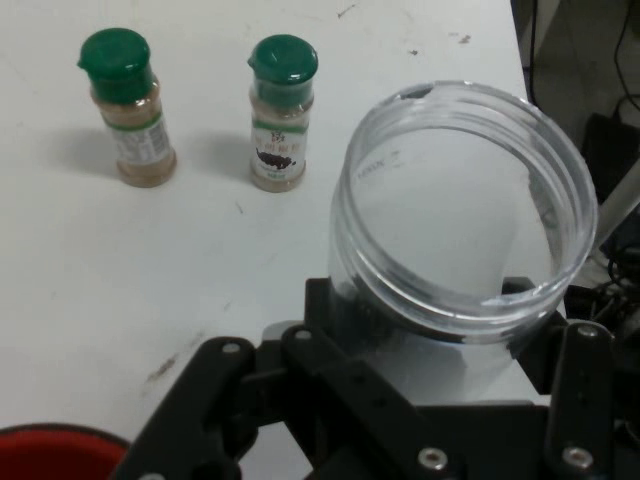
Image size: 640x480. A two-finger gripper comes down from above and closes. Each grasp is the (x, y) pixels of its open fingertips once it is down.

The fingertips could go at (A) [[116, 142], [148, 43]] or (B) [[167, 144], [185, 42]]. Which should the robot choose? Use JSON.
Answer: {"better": "A", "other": "slips"}

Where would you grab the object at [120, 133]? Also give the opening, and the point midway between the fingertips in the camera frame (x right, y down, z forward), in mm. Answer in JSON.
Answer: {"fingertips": [[70, 101], [178, 80]], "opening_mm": 61, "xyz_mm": [-112, -86, 349]}

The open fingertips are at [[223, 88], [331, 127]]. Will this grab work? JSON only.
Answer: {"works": true}

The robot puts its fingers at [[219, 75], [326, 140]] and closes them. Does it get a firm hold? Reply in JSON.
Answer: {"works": true}

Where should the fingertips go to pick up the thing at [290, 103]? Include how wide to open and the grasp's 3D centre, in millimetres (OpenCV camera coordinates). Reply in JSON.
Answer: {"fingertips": [[232, 94], [333, 99]], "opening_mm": 59, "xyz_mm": [-22, -84, 354]}

